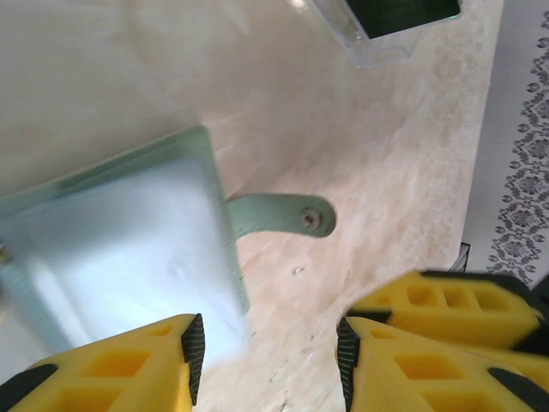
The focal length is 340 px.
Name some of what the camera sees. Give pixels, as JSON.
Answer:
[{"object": "clear tray", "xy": [386, 26]}]

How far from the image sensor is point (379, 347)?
0.233ft

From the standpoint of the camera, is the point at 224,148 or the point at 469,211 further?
the point at 469,211

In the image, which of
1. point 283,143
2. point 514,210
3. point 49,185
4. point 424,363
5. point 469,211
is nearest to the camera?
point 424,363

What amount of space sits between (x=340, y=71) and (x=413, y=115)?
12.8cm

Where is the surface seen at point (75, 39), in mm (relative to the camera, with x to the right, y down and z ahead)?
(-59, -52, 102)

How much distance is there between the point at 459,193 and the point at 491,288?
41.5 cm

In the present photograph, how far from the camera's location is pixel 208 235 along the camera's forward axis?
0.149 m

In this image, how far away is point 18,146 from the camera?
9.8 cm

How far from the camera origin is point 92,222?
0.111 metres

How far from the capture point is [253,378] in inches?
8.37

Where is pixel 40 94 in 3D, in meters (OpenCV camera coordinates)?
(-0.068, -0.034, 0.099)

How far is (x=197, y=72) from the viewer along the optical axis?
135 millimetres

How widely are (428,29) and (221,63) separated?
0.229 m

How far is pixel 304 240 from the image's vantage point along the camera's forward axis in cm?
21.9

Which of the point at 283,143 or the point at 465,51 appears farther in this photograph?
the point at 465,51

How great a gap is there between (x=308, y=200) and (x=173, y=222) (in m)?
0.059

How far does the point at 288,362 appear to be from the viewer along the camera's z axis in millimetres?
240
